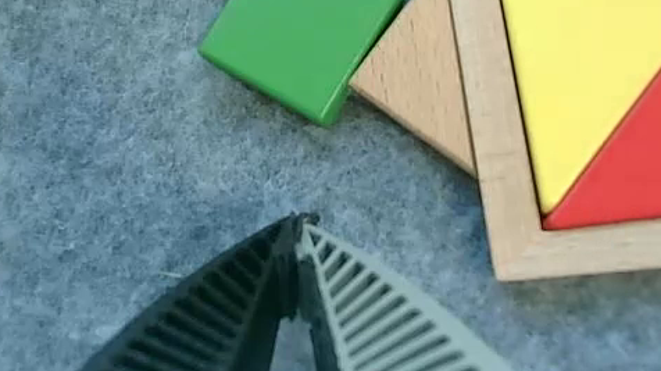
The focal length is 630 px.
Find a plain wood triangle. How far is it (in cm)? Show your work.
Pixel: (411, 74)
Endpoints: (352, 85), (459, 67)
Size in the image = sqrt((459 - 352)^2 + (85 - 67)^2) = 109 px
Physical size ≈ 2.4 cm
Depth = focal length * physical size / size in the image = 630 * 2.4 / 109 = 13.9 cm
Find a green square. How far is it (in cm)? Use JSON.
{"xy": [293, 32], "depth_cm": 14.5}
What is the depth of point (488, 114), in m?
0.13
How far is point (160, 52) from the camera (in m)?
0.17
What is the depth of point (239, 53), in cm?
14.8
